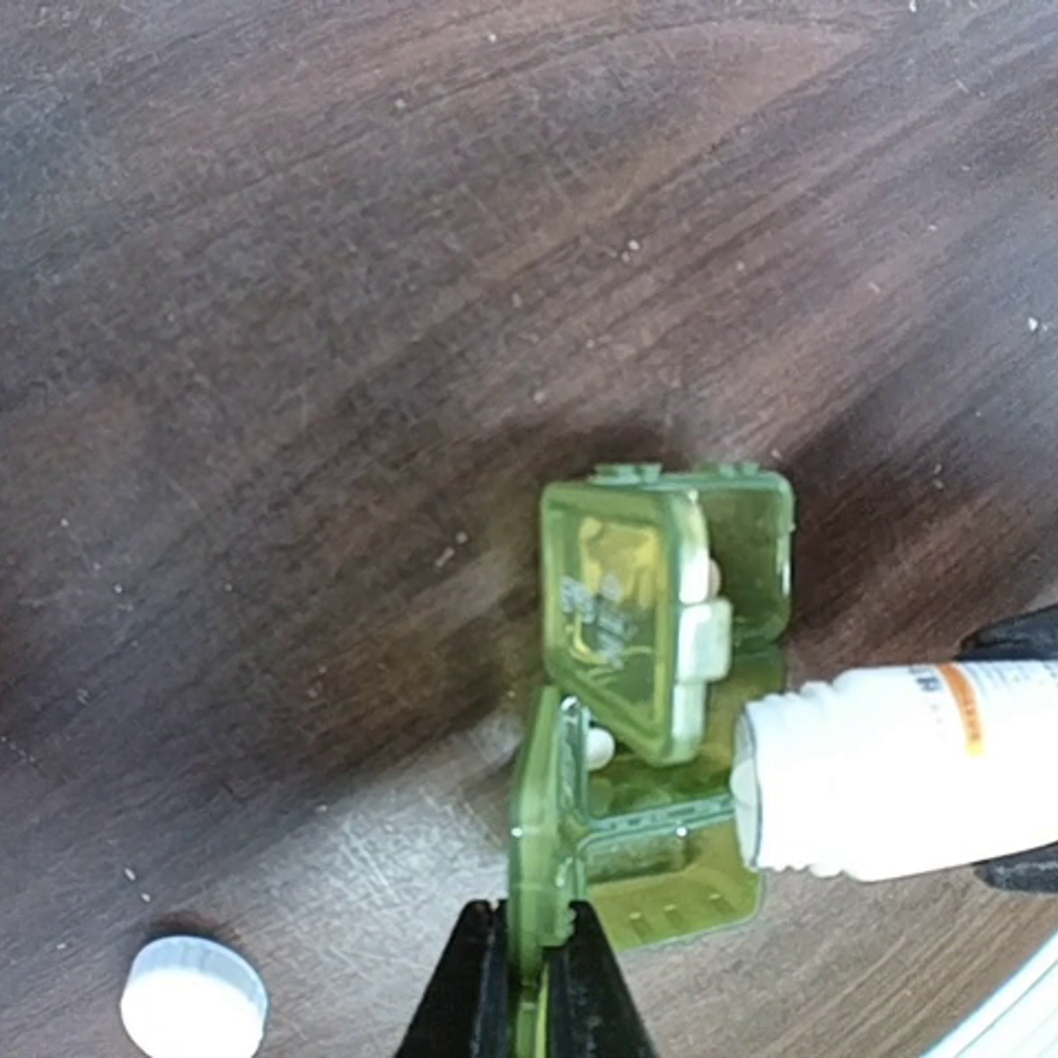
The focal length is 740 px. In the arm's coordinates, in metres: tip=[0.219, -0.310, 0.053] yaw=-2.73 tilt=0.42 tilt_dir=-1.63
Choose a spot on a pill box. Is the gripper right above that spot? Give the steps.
Pill box: pixel (655, 662)
Going straight down, the gripper lands at: (481, 811)
Offset right in the image ≈ 0.019 m
Offset up in the image ≈ 0.038 m
Image right, in the arm's axes = (cos(yaw), sin(yaw)) = (cos(-2.73), sin(-2.73)) = (-0.916, -0.400)
Image up, in the arm's axes = (-sin(yaw), cos(yaw)) = (0.400, -0.916)
Move = offset right × image right + offset up × image up = 0.019 × (-0.916, -0.400) + 0.038 × (0.400, -0.916) = (-0.002, -0.042) m
Goal = tip + move = (0.219, -0.310) + (-0.002, -0.042) = (0.217, -0.352) m
Length of the move = √((-0.002)² + (-0.042)²) = 0.042 m
Lined up (within 0.02 m)? 0.042 ≥ 0.02, so no
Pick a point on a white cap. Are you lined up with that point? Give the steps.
White cap: pixel (192, 997)
Going straight down, the gripper lands at: (481, 811)
Offset right in the image ≈ -0.059 m
Offset up in the image ≈ -0.036 m
Image right, in the arm's axes = (cos(yaw), sin(yaw)) = (cos(-2.73), sin(-2.73)) = (-0.916, -0.400)
Image up, in the arm's axes = (-sin(yaw), cos(yaw)) = (0.400, -0.916)
Move = offset right × image right + offset up × image up = -0.059 × (-0.916, -0.400) + (-0.036) × (0.400, -0.916) = (0.040, 0.057) m
Goal = tip + move = (0.219, -0.310) + (0.040, 0.057) = (0.259, -0.253) m
Length of the move = √(0.040² + 0.057²) = 0.070 m
Lined up (within 0.02 m)? 0.070 ≥ 0.02, so no
